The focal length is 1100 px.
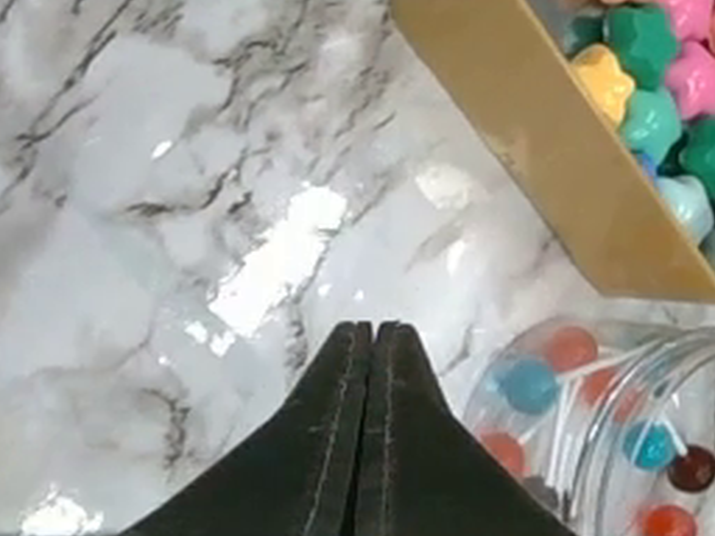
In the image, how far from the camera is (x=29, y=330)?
0.786 ft

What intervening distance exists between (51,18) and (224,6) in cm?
4.0

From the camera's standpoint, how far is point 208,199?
10.08 inches

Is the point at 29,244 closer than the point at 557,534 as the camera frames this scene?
No

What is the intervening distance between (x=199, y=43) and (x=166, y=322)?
0.212ft

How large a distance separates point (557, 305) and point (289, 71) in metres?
0.100

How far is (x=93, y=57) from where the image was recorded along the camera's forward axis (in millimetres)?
244

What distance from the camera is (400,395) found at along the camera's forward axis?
11.4cm

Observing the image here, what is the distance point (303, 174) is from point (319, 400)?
15.9 centimetres

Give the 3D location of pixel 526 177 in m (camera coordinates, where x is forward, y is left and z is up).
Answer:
(0.287, -0.045, 0.024)

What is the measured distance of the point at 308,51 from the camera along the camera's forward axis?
266mm

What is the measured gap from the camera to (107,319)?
0.247 metres

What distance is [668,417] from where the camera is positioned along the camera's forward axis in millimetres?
320

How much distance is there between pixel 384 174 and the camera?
276mm

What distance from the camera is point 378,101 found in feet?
0.903

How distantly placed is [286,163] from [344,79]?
0.026 meters

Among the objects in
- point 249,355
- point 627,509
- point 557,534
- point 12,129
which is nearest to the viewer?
point 557,534

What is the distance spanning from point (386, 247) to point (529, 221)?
4.4 cm

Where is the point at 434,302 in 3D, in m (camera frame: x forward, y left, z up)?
(0.284, -0.020, -0.009)

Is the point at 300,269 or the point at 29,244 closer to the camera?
the point at 29,244

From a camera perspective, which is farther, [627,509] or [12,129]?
[627,509]

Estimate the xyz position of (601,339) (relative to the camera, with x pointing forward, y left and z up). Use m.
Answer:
(0.302, -0.068, -0.020)

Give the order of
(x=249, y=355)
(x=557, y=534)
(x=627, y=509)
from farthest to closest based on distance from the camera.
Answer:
(x=627, y=509) → (x=249, y=355) → (x=557, y=534)
